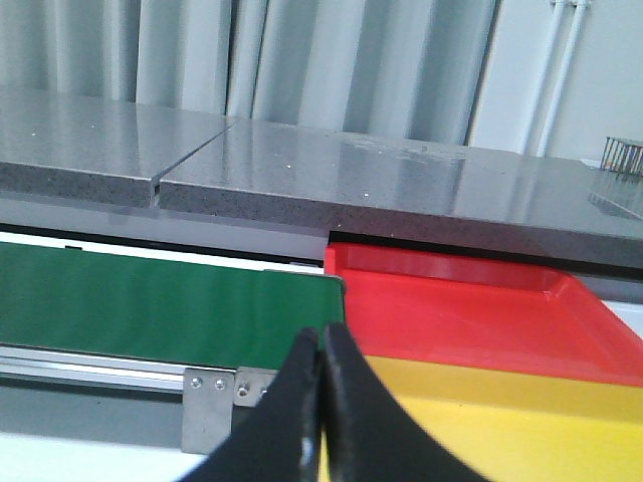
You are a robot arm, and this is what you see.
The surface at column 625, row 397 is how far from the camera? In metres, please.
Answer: I'd estimate 0.421m.
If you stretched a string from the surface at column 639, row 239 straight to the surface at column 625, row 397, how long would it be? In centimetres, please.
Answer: Just about 27.9cm.
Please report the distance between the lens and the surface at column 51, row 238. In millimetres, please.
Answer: About 645mm.
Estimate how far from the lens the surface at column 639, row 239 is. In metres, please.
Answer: Looks like 0.624m.
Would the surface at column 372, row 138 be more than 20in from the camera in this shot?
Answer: Yes
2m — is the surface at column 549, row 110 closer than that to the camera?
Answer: Yes
